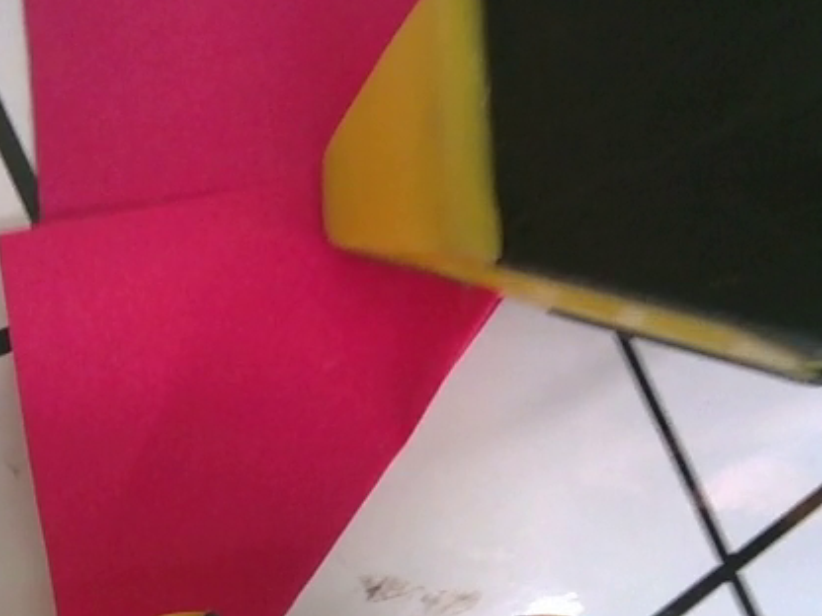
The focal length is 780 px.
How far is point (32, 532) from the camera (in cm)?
11.9
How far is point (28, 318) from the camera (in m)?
0.124
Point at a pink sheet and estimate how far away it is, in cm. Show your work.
Pixel: (228, 376)
Edge pixels: (3, 263), (463, 286)
Size in pixels = √((463 - 3)² + (286 - 263)²) = 461 px
Actual size ≈ 8.3 cm
Distance from the camera = focal length · actual size / size in pixels = 780 · 8.3 / 461 = 14.0 cm
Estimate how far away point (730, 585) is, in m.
0.168
